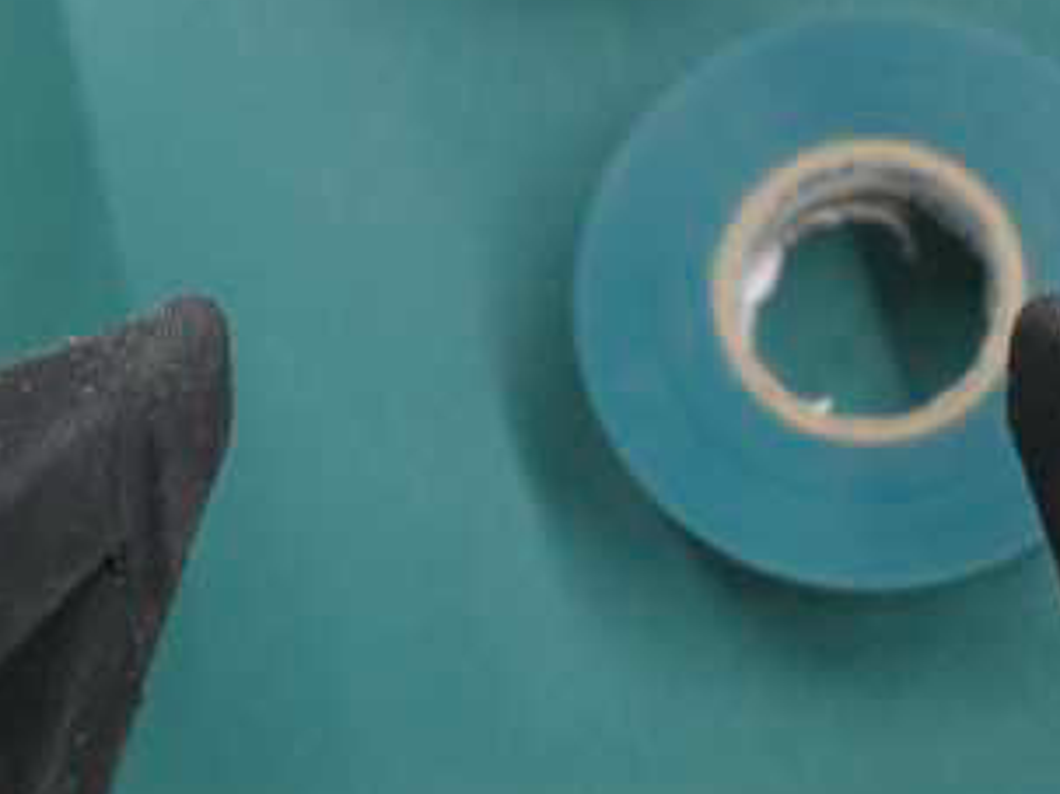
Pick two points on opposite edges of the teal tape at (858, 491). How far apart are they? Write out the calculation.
Physical size ≈ 7.1 cm
Edges: (715, 549), (996, 37)
Size in the image = √((996 − 715)² + (549 − 37)²) = 584 px
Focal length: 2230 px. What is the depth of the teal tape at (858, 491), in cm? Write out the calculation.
Distance from the camera = focal length × physical size ÷ size in the image = 2230 × 7.1 ÷ 584 = 27.1 cm
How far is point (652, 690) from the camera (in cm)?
27.5
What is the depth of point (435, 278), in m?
0.29
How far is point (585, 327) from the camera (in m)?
0.27
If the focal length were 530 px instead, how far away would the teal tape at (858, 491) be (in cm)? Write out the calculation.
Distance from the camera = focal length × physical size ÷ size in the image = 530 × 7.1 ÷ 584 = 6.4 cm
